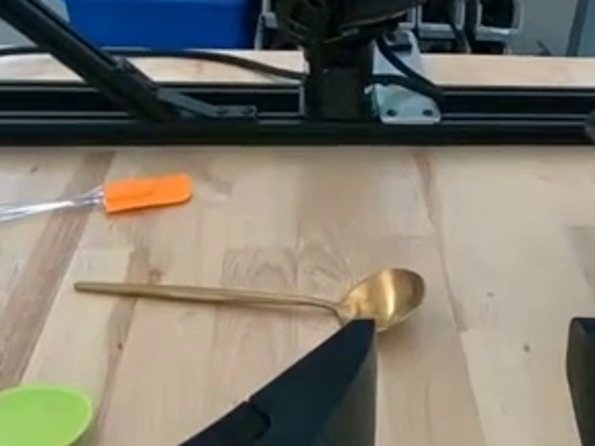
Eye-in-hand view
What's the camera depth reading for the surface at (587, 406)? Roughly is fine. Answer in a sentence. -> From where the picture was taken, the surface at (587, 406) is about 9 centimeters away.
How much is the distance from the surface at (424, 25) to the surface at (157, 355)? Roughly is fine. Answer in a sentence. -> The segment joining the surface at (424, 25) and the surface at (157, 355) has a length of 196 centimeters.
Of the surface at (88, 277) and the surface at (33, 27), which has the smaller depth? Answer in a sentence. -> Weighing the surface at (88, 277) against the surface at (33, 27) for camera distance, the nearer is the surface at (88, 277).
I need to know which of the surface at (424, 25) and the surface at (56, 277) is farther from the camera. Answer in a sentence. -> Comparing the surface at (424, 25) with the surface at (56, 277), the object at greater depth is the surface at (424, 25).
